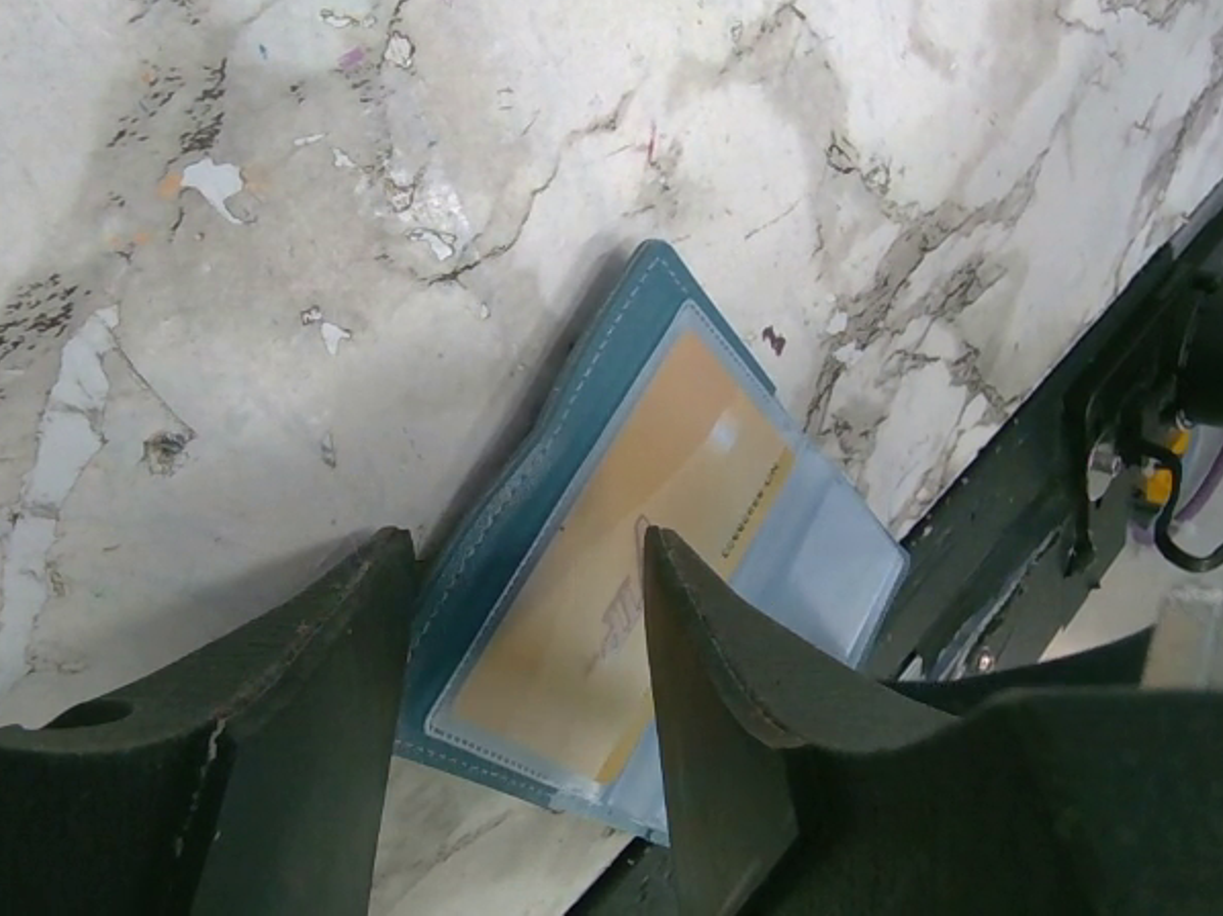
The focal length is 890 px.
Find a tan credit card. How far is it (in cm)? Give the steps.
Position in the image: (694, 467)
Endpoints: (528, 749), (743, 391)
Apparent size = sqrt((743 - 528)^2 + (749 - 391)^2) = 418 px
True size ≈ 8.6 cm
Distance = focal length * true size / apparent size = 890 * 8.6 / 418 = 18.3 cm
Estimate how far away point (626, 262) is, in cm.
17.3
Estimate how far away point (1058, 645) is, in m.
0.384
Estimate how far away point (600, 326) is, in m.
0.162
